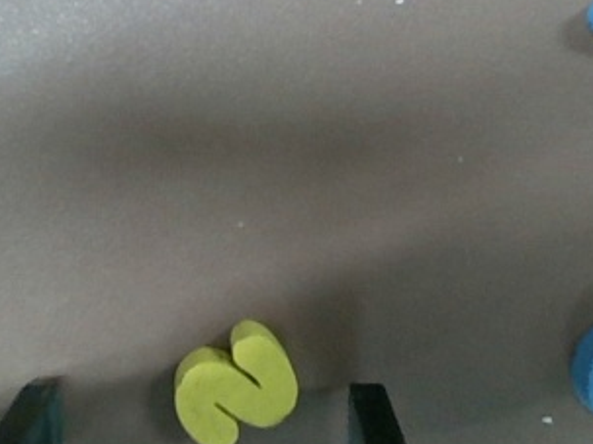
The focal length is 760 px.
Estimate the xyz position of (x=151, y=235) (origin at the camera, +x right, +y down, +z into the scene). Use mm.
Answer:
(-29, 3, 150)

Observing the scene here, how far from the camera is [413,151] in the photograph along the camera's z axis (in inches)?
6.16

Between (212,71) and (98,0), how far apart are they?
0.083ft

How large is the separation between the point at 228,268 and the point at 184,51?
4.4cm

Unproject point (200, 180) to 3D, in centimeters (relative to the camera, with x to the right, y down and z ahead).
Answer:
(-1.9, -0.8, 15.0)

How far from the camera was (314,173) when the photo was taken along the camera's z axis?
15.4 cm

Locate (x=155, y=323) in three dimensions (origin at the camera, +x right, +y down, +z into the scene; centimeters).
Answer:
(-2.8, 2.0, 15.5)

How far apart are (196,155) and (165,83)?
15 mm

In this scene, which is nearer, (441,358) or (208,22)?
(208,22)

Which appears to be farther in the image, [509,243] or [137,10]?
[509,243]

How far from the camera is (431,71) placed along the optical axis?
15.3cm

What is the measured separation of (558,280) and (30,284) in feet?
0.363

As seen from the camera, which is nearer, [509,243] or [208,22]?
[208,22]

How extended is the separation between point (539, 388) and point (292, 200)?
0.231 ft

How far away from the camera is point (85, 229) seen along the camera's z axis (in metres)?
0.148

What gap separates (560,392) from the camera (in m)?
0.176

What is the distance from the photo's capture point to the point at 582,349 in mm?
173

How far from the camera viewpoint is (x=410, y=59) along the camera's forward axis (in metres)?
0.152

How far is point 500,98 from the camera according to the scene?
0.157 meters

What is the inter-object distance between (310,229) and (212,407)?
0.132ft

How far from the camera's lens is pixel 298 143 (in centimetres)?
15.2
